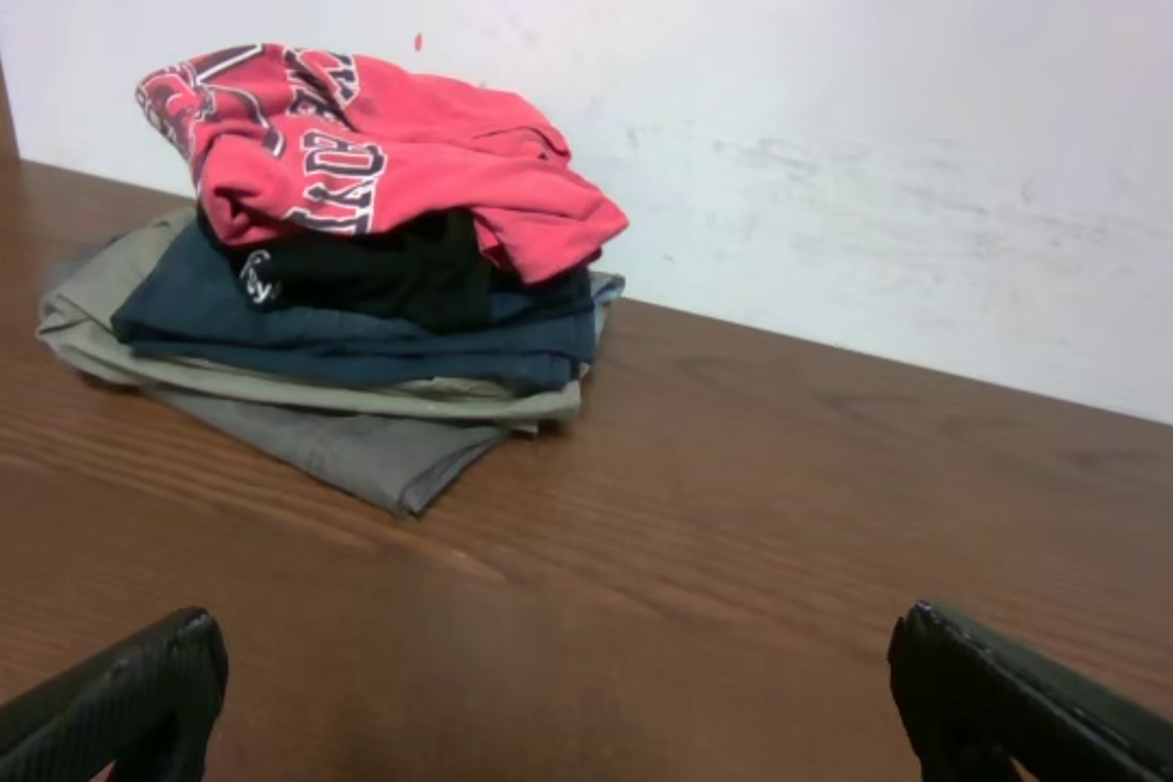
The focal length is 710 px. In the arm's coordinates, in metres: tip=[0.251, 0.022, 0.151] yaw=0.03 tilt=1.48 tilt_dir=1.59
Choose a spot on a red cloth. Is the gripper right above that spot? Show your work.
Red cloth: pixel (335, 144)
Going straight down, the gripper lands: below the picture
Offset right in the picture ≈ -0.115 m
Offset up in the picture ≈ 0.312 m
Picture right, in the arm's axes = (cos(yaw), sin(yaw)) = (cos(0.03), sin(0.03)) = (1.000, 0.030)
Picture up, in the arm's axes = (-sin(yaw), cos(yaw)) = (-0.030, 1.000)
Move = offset right · picture right + offset up · picture up = -0.115 · (1.000, 0.030) + 0.312 · (-0.030, 1.000) = (-0.124, 0.309) m
Target = tip + move = (0.251, 0.022) + (-0.124, 0.309) = (0.127, 0.331) m
Distance to move = √((-0.124)² + 0.309²) = 0.333 m
Lined up (within 0.02 m)? 0.333 ≥ 0.02, so no
